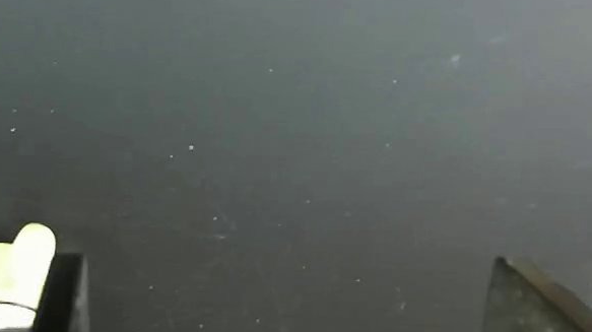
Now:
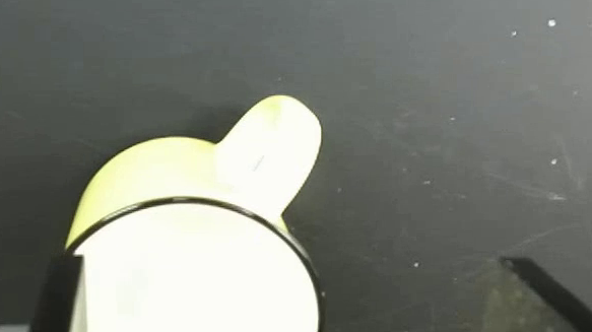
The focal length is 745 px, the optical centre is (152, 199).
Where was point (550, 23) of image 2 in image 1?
[191, 147]
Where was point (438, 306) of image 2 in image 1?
[170, 307]
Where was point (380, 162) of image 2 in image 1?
[113, 235]
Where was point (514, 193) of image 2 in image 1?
[196, 238]
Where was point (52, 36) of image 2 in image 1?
out of view
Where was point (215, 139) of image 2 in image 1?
[12, 238]
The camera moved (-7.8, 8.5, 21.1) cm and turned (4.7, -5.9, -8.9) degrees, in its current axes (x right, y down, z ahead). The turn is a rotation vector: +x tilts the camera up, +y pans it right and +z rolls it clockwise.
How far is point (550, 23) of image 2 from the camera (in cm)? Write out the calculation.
In image 1: (191, 147)
Lens distortion: small
With the camera's turn undone = (191, 147) rotated by (-4.7, 5.9, 8.9) degrees = (271, 220)
Shift in x = 271 − 550 = -279 px
Pixels from centre = 271 − 152 = 119 px
Depth = (focal length × move right − pixels from centre × move ahead) ÷ shift = (745 × (-7.8) − 119 × 21.1) ÷ (-279) = (-5811 − 2510.9) ÷ (-279) = -8321.9 ÷ (-279) = 29.8 cm
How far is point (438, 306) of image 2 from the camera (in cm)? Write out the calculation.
In image 1: (170, 307)
Lens distortion: small
With the camera's turn undone = (170, 307) rotated by (-4.7, 5.9, 8.9) degrees = (226, 379)
Shift in x = 226 − 438 = -212 px
Pixels from centre = 226 − 152 = 74 px
Depth = (focal length × move right − pixels from centre × move ahead) ÷ shift = (745 × (-7.8) − 74 × 21.1) ÷ (-212) = (-5811 − 1561.4) ÷ (-212) = -7372.4 ÷ (-212) = 34.8 cm
